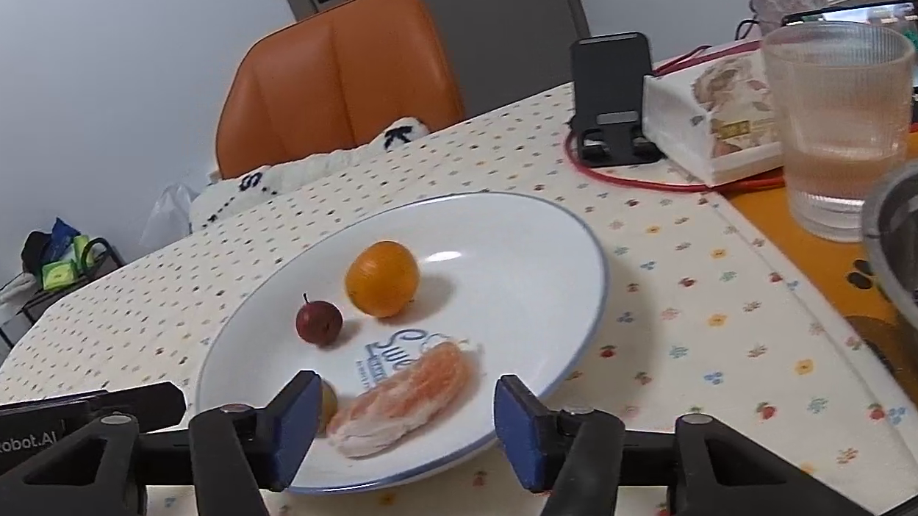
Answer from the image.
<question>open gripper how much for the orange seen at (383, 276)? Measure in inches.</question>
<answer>1.6 inches</answer>
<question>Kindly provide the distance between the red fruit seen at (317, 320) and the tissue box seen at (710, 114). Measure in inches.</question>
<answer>9.7 inches</answer>
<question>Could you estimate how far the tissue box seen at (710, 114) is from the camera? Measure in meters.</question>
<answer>0.266 meters</answer>
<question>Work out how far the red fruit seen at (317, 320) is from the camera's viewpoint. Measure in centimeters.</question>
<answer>29.5 centimeters</answer>
